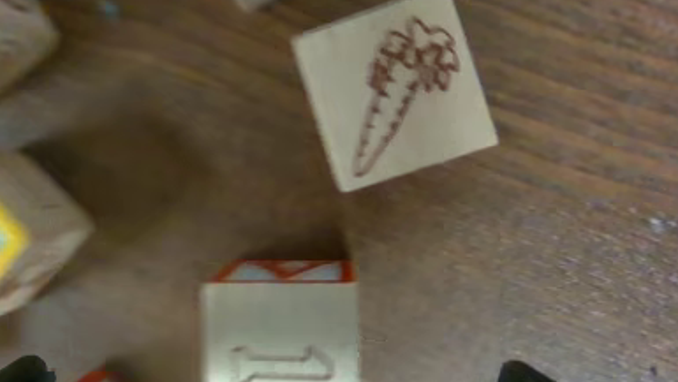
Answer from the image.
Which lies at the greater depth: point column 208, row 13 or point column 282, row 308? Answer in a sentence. Point column 208, row 13 lies farther out.
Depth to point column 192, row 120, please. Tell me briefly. About 144 millimeters.
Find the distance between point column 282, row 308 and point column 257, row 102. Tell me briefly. Around 56 millimeters.
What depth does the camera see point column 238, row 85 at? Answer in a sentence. It's about 144 millimeters away.
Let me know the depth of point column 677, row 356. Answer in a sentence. Its depth is about 145 millimeters.
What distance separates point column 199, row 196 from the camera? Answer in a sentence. Point column 199, row 196 sits about 144 millimeters away.
